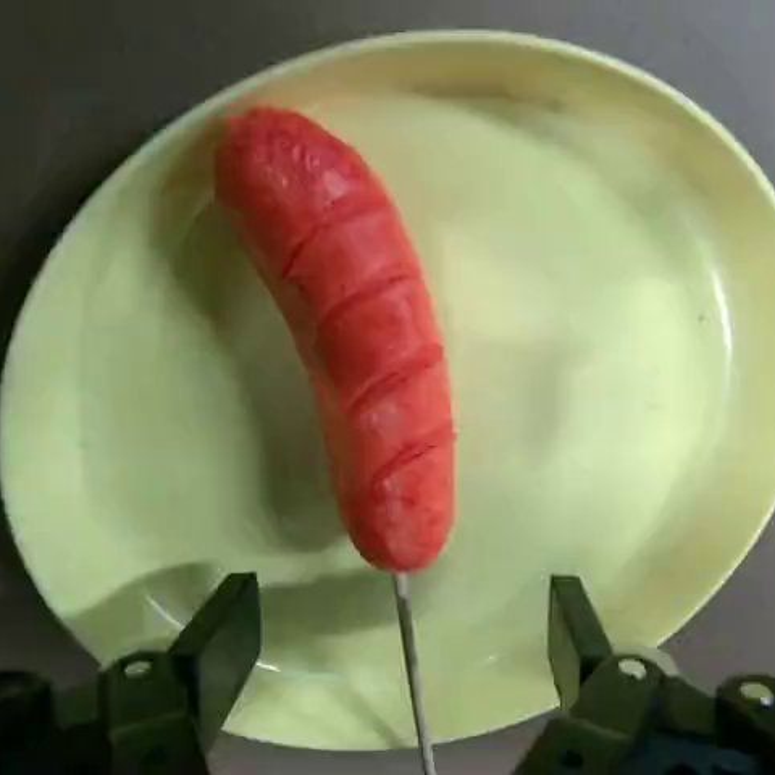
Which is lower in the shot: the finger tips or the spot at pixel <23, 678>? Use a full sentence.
In the shot, the spot at pixel <23, 678> appears lower than the finger tips.

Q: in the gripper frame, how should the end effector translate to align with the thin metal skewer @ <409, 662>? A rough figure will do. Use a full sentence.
Along its own axes, the gripper should go toward the thin metal skewer @ <409, 662> by 0 millimeters right and 19 millimeters down.

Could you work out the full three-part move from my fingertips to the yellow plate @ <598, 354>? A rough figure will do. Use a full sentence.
Relative to the gripper's fingertips, the yellow plate @ <598, 354> is positioned 48 millimeters right, 60 millimeters up and 13 millimeters forward.

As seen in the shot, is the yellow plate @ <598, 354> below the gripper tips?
No.

